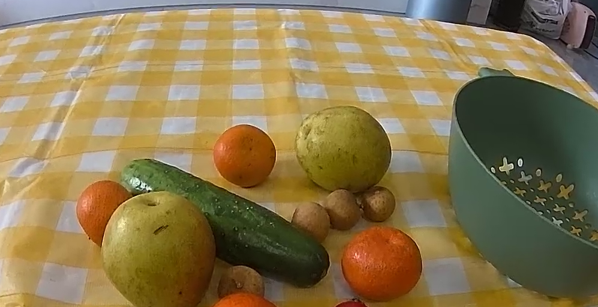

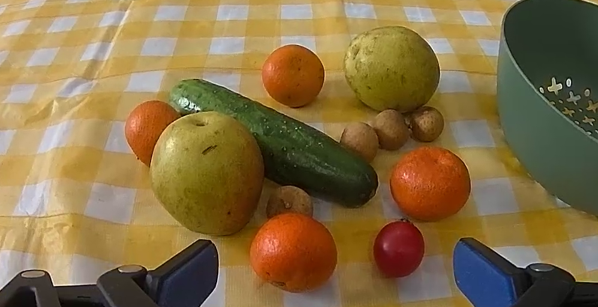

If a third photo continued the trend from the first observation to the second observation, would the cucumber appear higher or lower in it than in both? higher
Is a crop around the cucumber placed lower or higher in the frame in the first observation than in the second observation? lower
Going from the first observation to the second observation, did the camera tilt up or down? down
